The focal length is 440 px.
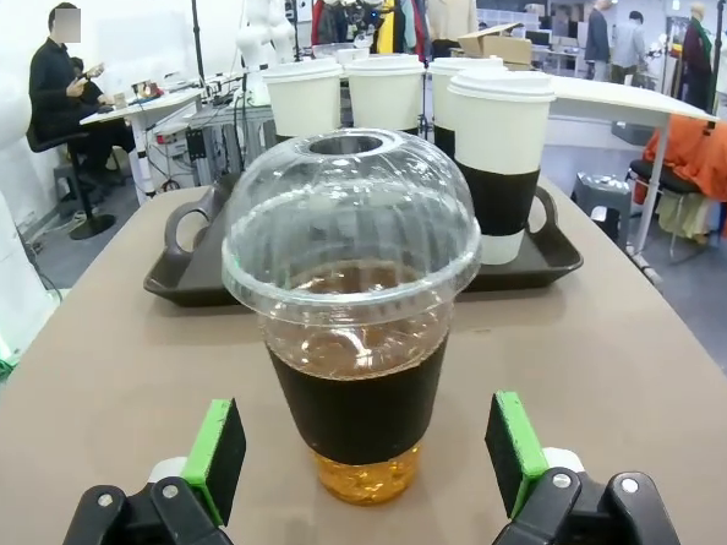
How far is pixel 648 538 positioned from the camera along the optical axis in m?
0.064

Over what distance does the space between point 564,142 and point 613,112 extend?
2833 millimetres

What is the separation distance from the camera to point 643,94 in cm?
168.8

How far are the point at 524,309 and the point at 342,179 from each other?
10.45 inches

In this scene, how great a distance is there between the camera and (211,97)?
2.231 metres

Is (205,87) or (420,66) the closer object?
(420,66)

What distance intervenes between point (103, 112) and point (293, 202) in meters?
2.327

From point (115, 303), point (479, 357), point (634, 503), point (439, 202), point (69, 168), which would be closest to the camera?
point (634, 503)

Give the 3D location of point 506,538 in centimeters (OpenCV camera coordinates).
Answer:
(2.7, 5.1, 7.1)

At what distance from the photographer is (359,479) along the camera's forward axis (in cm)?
19.3

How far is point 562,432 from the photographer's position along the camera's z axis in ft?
0.788

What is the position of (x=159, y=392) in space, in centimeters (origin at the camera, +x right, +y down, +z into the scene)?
(-14.6, 8.5, 28.7)

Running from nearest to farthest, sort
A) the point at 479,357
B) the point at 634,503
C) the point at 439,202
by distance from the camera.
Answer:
the point at 634,503
the point at 439,202
the point at 479,357

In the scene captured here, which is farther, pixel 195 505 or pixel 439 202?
pixel 439 202

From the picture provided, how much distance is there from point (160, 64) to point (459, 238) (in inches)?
89.65

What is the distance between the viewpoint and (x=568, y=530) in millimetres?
83

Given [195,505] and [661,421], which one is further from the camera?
[661,421]

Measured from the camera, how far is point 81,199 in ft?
8.690

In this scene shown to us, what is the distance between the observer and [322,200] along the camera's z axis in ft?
0.419

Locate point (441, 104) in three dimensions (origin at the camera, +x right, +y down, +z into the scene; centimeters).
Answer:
(8.4, -18.2, 45.3)

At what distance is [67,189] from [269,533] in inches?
148.81

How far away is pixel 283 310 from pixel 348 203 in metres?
0.036

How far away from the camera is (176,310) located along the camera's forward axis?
0.370 meters
